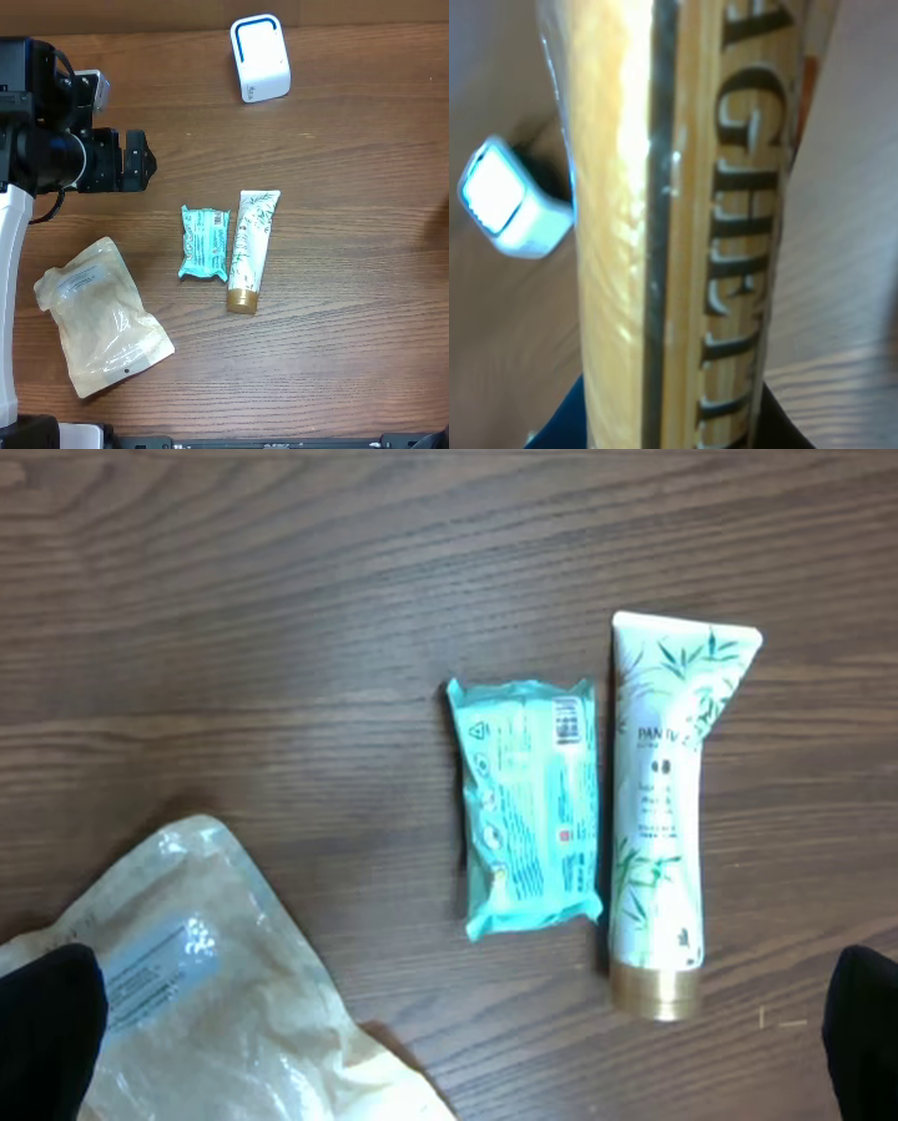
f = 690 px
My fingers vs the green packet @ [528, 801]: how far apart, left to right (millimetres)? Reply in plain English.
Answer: Just about 37 mm right.
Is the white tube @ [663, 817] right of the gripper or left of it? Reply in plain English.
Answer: From what I can see, right.
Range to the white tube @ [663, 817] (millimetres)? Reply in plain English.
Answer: Maybe 346 mm.
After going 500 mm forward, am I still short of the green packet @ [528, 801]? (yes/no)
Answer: no
